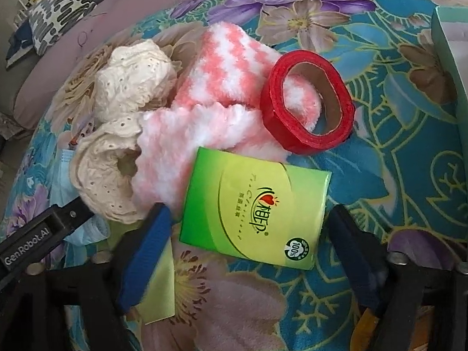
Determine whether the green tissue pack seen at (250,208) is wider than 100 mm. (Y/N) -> N
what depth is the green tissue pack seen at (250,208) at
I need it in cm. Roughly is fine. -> The green tissue pack seen at (250,208) sits about 11 cm away.
